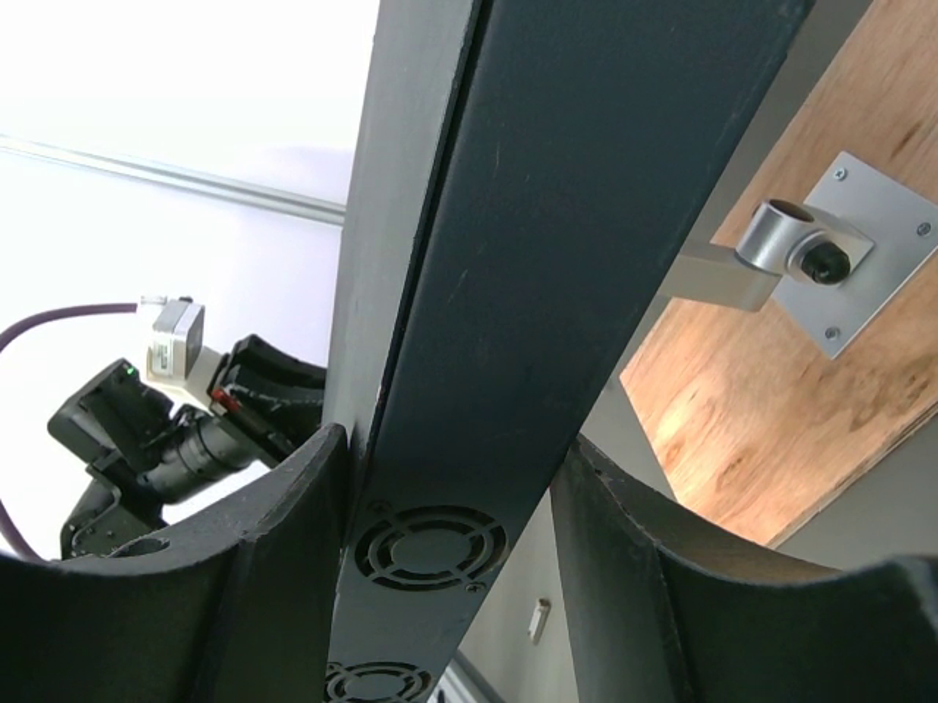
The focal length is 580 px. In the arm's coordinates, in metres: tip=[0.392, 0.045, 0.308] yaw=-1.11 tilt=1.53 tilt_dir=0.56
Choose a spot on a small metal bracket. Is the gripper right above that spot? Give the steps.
Small metal bracket: pixel (894, 216)
Going straight down, the gripper lands at: (454, 434)
Error right in the image ~ 0.008 m
Error up in the image ~ 0.186 m
Image right, in the arm's axes = (cos(yaw), sin(yaw)) = (cos(-1.11), sin(-1.11)) = (0.445, -0.896)
Image up, in the arm's axes = (-sin(yaw), cos(yaw)) = (0.896, 0.445)
Move = error right * image right + error up * image up = 0.008 * (0.445, -0.896) + 0.186 * (0.896, 0.445) = (0.170, 0.076) m
Target = tip + move = (0.392, 0.045) + (0.170, 0.076) = (0.562, 0.121) m
Distance to move = sqrt(0.170**2 + 0.076**2) = 0.186 m
Lined up (within 0.02 m)? 0.186 >= 0.02, so no
